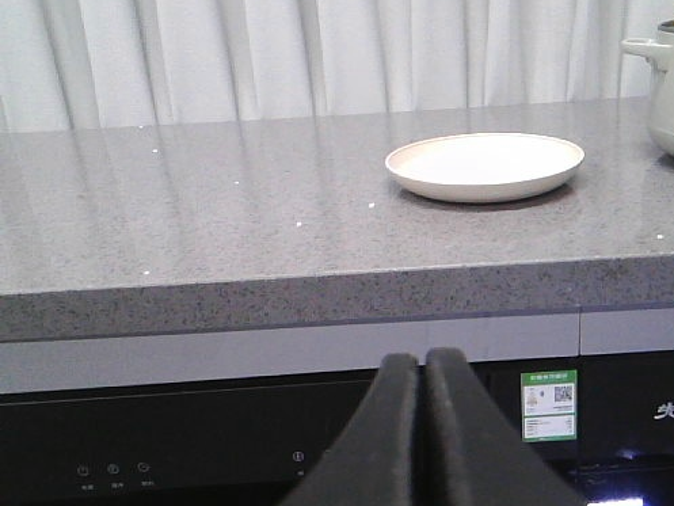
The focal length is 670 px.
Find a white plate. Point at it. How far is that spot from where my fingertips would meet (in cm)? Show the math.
Where the fingertips would meet: at (418, 397), depth ≈ 12.0 cm
White plate: at (495, 167), depth ≈ 71.0 cm
Ahead = object depth - fingertip depth = 71.0 - 12.0 = 59.0 cm
Right of the fingertips ≈ 8.3 cm
Down from the fingertips ≈ -9.6 cm
Distance = √(ahead² + right² + down²) = √(59.0² + 8.3² + (-9.6)²) = 60.3 cm
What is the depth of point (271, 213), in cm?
63.3
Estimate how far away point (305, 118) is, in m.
1.09
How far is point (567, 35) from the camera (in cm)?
106.0
